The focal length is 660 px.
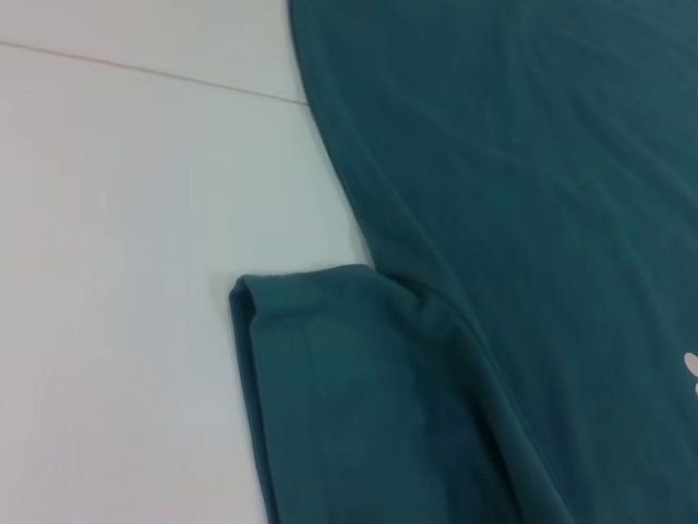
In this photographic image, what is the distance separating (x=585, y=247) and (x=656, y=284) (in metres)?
0.043

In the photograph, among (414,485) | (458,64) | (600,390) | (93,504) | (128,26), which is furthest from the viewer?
(458,64)

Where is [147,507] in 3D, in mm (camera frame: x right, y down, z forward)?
(-62, 77, 215)

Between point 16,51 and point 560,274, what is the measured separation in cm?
28.0

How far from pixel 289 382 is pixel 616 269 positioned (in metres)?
0.195

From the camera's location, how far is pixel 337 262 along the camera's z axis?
30.4 cm

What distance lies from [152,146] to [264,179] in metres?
0.053

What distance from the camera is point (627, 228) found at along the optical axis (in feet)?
1.234

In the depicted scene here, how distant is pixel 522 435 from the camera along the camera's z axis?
26.4cm

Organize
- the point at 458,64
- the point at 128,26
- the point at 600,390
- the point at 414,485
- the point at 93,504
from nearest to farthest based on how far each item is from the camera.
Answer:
the point at 93,504, the point at 414,485, the point at 600,390, the point at 128,26, the point at 458,64

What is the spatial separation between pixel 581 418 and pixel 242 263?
0.520 ft

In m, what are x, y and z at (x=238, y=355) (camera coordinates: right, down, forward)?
(-0.040, 0.035, 0.257)

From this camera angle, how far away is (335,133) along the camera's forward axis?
0.349 meters

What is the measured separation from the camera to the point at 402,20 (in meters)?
0.430

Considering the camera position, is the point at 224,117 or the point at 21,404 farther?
the point at 224,117

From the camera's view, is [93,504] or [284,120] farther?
[284,120]

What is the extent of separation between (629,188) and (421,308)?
18.6 cm

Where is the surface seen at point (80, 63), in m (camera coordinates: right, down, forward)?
(-0.125, -0.096, 0.320)

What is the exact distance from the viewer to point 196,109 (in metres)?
0.330

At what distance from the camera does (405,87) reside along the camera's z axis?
0.390 m

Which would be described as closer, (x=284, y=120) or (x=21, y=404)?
(x=21, y=404)

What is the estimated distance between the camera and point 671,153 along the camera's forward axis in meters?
0.436

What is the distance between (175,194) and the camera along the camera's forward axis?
0.296m
